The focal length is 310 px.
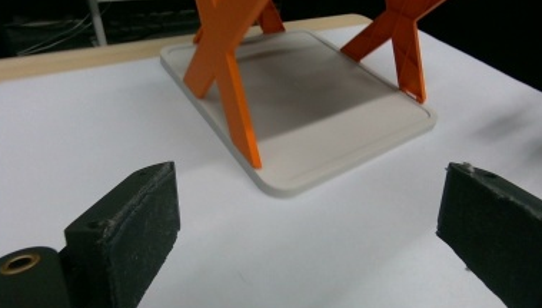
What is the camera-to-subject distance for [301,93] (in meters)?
0.353

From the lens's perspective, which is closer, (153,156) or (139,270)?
(139,270)

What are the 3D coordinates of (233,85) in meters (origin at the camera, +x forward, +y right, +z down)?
(0.237, -0.028, -0.052)

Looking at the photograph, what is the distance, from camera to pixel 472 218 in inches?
2.76

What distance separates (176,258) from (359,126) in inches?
8.58

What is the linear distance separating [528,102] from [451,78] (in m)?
0.111

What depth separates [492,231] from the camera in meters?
0.064

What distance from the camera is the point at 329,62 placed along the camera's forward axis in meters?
0.420

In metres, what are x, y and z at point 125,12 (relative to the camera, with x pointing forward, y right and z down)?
(2.015, -0.932, -0.907)

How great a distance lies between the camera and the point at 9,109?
0.286 m

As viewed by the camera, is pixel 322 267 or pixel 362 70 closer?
pixel 322 267

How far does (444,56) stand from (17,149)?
1.916ft

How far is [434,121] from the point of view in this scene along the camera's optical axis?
348 millimetres

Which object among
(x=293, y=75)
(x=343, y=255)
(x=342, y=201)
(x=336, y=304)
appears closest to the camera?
(x=336, y=304)

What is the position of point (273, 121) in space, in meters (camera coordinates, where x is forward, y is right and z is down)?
(0.309, 0.003, -0.033)

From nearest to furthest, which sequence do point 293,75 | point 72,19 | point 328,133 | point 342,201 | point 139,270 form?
1. point 139,270
2. point 342,201
3. point 328,133
4. point 293,75
5. point 72,19

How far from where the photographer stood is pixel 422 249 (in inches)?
9.11

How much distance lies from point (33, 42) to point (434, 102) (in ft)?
6.558

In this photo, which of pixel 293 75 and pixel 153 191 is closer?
pixel 153 191

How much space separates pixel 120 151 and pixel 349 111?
0.231 meters

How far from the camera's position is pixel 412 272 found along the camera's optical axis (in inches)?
8.53

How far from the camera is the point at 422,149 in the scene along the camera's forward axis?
322mm

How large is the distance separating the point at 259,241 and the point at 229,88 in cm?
11.8
